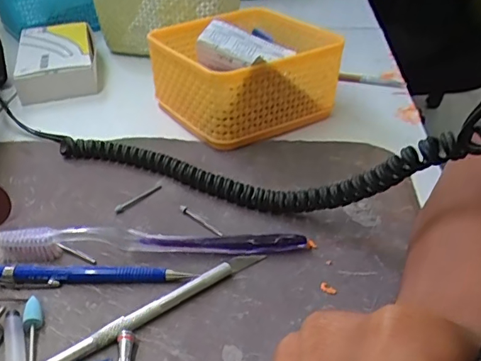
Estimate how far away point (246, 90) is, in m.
0.398
